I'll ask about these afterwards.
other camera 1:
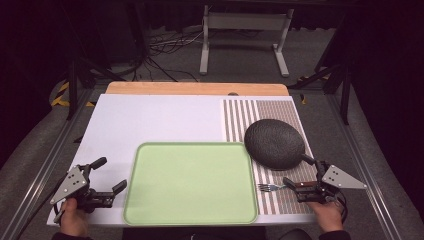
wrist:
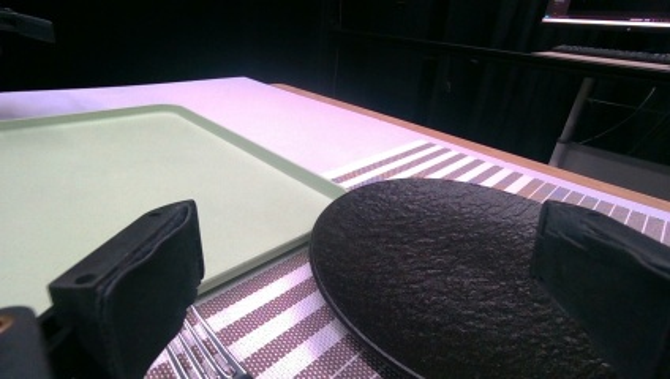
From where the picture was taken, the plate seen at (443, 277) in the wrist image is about 8.2 inches away.
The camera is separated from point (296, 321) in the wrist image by 7.1 inches.
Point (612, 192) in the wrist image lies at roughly 14.5 inches from the camera.
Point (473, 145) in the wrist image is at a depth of 18.3 inches.
